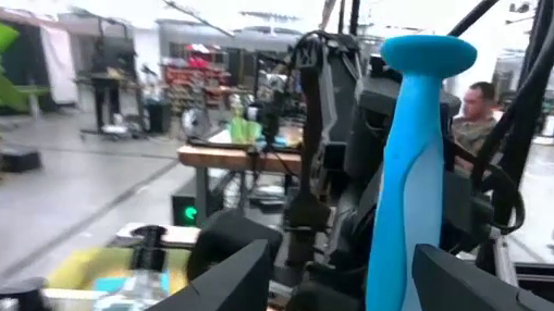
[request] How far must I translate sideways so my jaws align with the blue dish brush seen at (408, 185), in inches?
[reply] For the blue dish brush seen at (408, 185): 0.8 inches right.
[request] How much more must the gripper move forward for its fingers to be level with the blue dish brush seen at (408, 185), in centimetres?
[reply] Around 2.0 centimetres forward.
